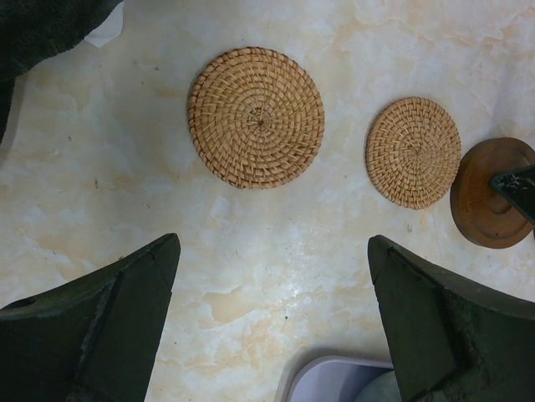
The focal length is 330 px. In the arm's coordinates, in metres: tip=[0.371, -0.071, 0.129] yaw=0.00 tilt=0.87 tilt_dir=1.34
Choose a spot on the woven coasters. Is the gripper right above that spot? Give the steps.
Woven coasters: pixel (256, 115)
Going straight down, the gripper lands at: (238, 222)
Offset right in the image ~ 0.013 m
Offset up in the image ~ 0.081 m
Image right, in the arm's axes = (cos(yaw), sin(yaw)) = (cos(0.00), sin(0.00)) = (1.000, 0.000)
Image up, in the arm's axes = (-sin(yaw), cos(yaw)) = (0.000, 1.000)
Move = offset right * image right + offset up * image up = 0.013 * (1.000, 0.000) + 0.081 * (0.000, 1.000) = (0.013, 0.081) m
Target = tip + move = (0.371, -0.071) + (0.013, 0.081) = (0.384, 0.010) m
Distance to move = sqrt(0.013**2 + 0.081**2) = 0.082 m
Lined up (within 0.02 m)? 0.082 >= 0.02, so no
